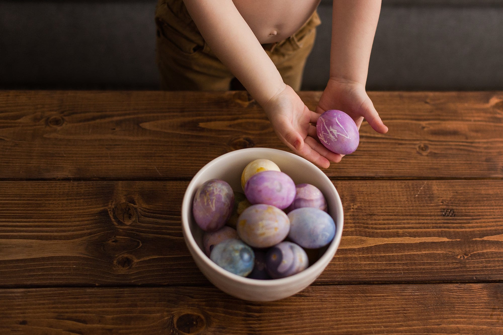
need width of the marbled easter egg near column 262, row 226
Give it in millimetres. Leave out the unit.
47

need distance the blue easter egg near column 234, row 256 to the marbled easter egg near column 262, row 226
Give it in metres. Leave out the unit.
0.045

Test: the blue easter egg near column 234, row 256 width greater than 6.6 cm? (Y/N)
N.

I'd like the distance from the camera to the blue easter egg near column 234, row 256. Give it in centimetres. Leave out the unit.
54.2

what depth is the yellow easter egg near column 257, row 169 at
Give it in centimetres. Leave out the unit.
60.3

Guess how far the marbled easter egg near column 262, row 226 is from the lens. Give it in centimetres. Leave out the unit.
54.1

